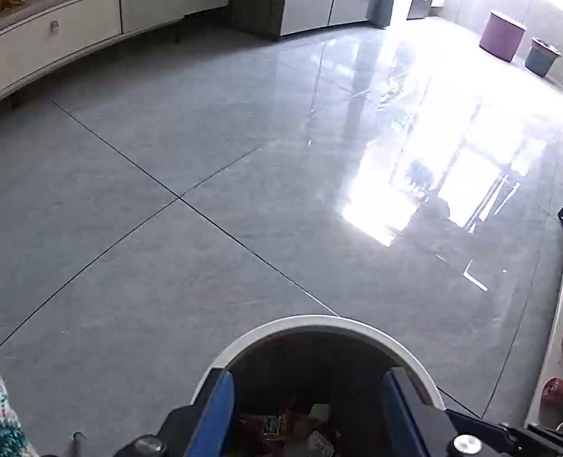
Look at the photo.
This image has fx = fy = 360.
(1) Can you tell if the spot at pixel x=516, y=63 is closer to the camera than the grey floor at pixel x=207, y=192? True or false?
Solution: false
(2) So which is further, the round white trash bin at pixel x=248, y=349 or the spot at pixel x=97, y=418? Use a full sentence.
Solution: Seen from the camera, of the round white trash bin at pixel x=248, y=349 and the spot at pixel x=97, y=418 the further one is the spot at pixel x=97, y=418.
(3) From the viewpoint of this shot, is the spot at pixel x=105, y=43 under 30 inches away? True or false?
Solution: false
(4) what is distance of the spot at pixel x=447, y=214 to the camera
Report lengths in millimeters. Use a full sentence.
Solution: In this image, the depth of the spot at pixel x=447, y=214 is roughly 893 millimeters.
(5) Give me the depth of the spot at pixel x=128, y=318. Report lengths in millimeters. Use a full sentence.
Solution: In camera coordinates, the spot at pixel x=128, y=318 has a depth of 605 millimeters.
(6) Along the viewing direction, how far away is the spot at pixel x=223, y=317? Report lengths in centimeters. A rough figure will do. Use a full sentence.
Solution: The spot at pixel x=223, y=317 lies at roughly 63 centimeters from the camera.
